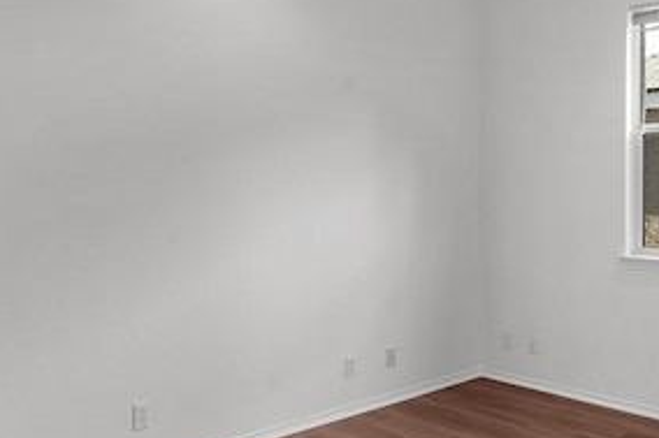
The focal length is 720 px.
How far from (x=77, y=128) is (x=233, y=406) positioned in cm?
156

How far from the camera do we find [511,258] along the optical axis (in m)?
4.78

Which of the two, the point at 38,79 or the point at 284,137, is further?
the point at 284,137

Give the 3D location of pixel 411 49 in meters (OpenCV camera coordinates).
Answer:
(0.54, -1.10, 4.54)

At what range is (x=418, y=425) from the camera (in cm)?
406

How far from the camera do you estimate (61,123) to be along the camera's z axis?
3.26 m

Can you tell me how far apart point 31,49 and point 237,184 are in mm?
1118

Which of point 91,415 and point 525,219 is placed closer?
point 91,415

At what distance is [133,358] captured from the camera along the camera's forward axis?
3.48 meters

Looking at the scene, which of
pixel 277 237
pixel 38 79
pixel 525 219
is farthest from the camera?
pixel 525 219

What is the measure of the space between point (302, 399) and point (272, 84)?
1740 millimetres

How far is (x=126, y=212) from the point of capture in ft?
11.3

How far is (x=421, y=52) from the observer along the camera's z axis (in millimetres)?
4592

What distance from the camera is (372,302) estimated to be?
14.5ft

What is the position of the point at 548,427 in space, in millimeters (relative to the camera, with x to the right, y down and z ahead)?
(1225, 1156, 3888)

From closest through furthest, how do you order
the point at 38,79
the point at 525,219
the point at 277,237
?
the point at 38,79 → the point at 277,237 → the point at 525,219

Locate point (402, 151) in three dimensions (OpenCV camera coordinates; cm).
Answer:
(48, -43, 453)

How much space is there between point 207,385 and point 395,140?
183cm

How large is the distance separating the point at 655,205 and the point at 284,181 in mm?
2196

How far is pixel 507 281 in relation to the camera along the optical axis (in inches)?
190

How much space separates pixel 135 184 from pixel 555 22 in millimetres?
2744

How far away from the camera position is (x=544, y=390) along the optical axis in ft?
15.0

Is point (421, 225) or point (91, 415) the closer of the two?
point (91, 415)
